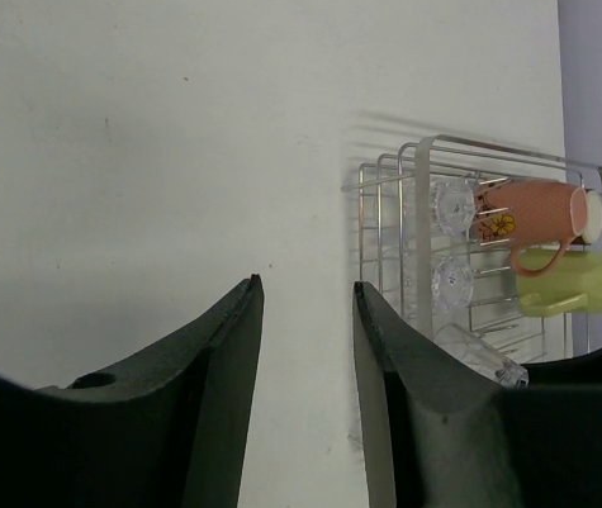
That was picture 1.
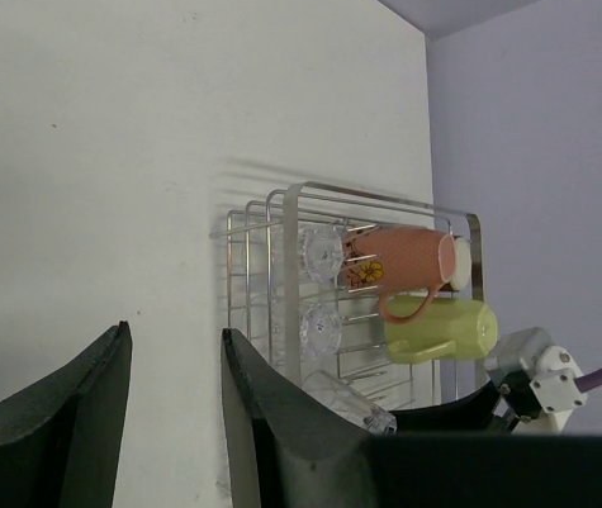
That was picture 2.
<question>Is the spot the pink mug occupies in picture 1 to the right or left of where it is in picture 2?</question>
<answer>Right</answer>
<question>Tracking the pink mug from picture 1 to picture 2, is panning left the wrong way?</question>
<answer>No</answer>
